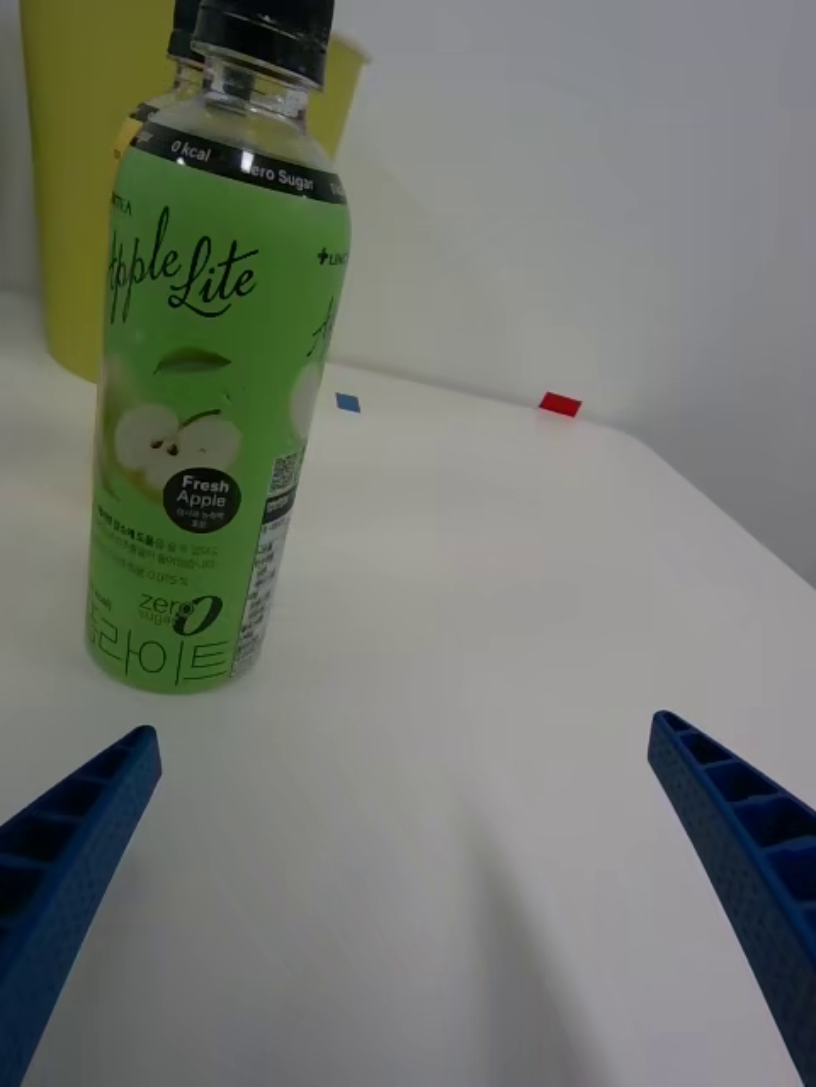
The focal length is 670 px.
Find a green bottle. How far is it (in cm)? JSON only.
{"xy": [213, 393], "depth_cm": 17.5}
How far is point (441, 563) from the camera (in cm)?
36.4
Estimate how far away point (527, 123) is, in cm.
54.0
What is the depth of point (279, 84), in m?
0.157
